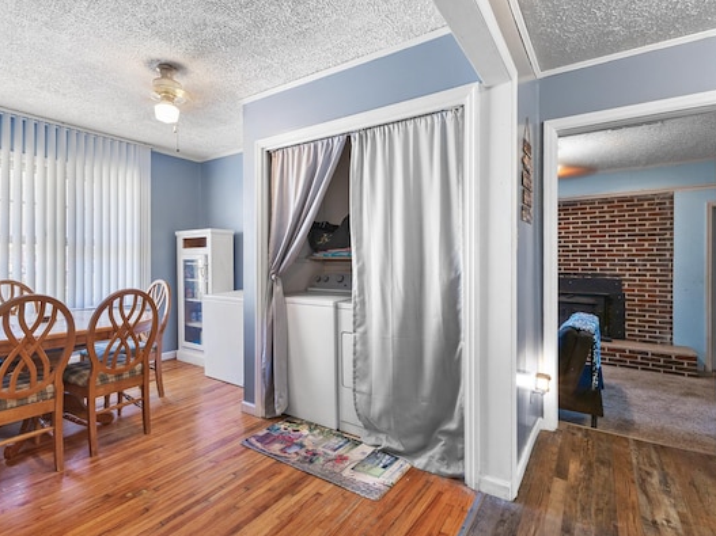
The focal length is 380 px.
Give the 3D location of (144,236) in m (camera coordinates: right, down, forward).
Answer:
(-2.41, -0.35, 4.17)

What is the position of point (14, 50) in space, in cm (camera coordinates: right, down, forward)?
(-213, -135, 222)

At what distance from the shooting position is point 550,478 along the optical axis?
2171mm

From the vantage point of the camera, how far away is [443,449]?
2137 mm

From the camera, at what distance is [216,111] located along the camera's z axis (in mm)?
3286

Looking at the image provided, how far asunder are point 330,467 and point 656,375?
417cm

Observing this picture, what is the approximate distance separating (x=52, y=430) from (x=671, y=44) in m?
4.13

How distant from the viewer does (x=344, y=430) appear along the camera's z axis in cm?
261

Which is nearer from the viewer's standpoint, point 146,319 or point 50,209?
point 146,319

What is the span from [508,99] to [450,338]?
4.06ft

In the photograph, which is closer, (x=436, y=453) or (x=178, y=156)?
(x=436, y=453)

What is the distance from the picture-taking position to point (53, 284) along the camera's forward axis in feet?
11.2

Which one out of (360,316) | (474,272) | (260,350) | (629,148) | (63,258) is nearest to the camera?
(474,272)

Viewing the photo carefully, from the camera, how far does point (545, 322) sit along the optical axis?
9.07 feet

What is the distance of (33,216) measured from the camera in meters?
3.27

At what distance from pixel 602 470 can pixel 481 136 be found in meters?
1.97

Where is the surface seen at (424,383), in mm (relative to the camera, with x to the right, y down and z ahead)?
(365, 643, 2181)

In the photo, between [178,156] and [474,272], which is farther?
[178,156]

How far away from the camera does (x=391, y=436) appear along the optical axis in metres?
2.32

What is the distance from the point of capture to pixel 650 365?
4.67 m

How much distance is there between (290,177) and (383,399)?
1.65 metres

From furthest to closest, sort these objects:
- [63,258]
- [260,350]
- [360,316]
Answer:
[63,258], [260,350], [360,316]

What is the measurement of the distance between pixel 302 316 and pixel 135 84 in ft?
6.97
